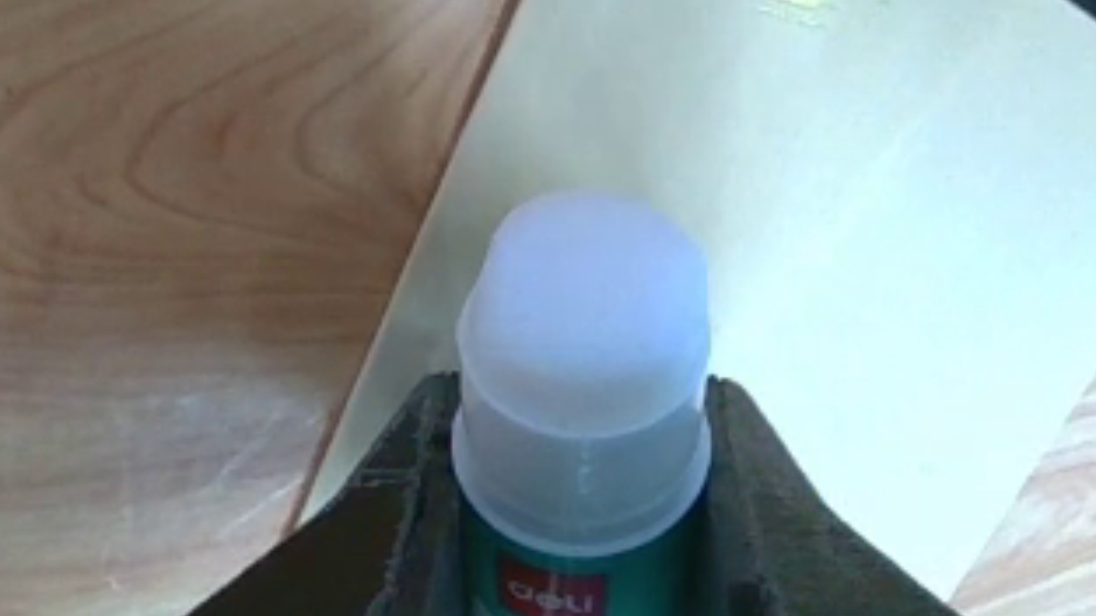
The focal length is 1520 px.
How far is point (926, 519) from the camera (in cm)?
21.0
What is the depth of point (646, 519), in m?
0.109
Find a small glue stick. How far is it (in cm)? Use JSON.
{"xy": [583, 334], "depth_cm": 9.9}
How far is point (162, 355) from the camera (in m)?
0.132
